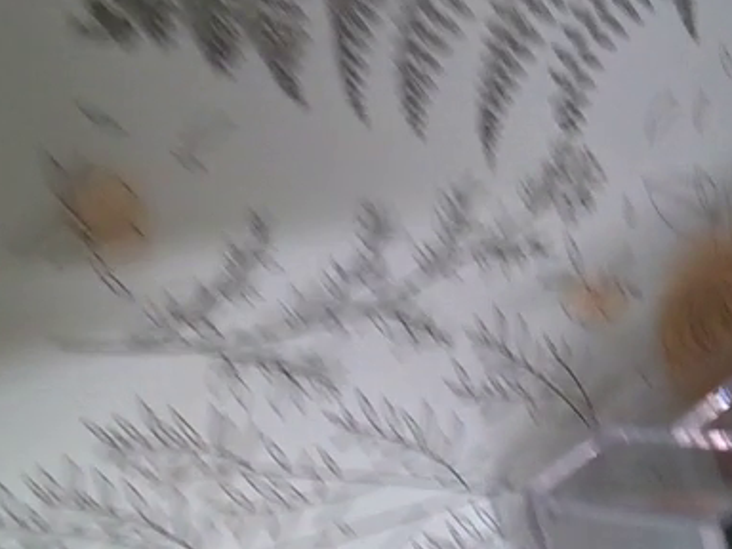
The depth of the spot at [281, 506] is 145 millimetres.
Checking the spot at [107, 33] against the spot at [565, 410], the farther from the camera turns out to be the spot at [565, 410].
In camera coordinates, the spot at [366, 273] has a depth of 150 millimetres.
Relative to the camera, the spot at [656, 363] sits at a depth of 184 millimetres.
